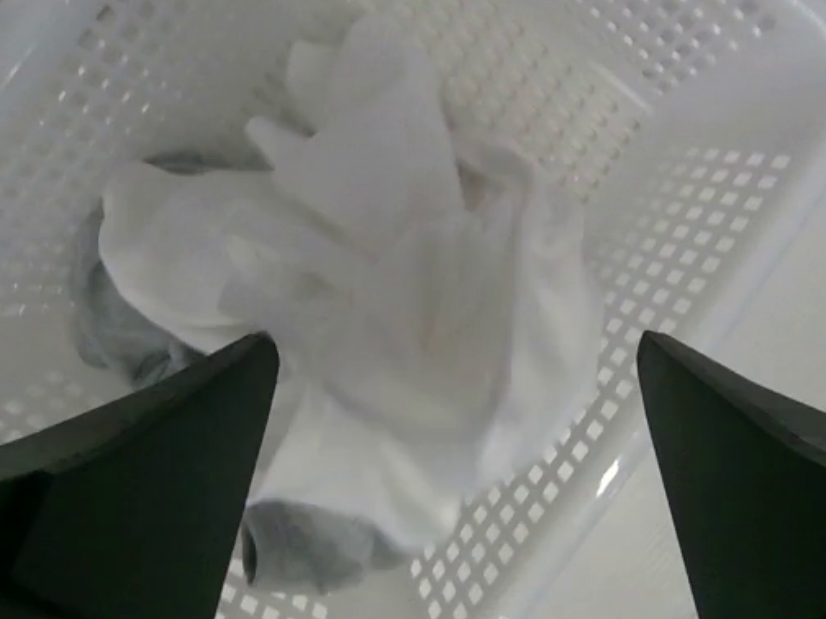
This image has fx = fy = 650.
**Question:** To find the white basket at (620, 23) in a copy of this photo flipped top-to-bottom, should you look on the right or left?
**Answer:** right

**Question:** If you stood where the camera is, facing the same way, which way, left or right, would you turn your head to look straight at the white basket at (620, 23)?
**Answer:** right

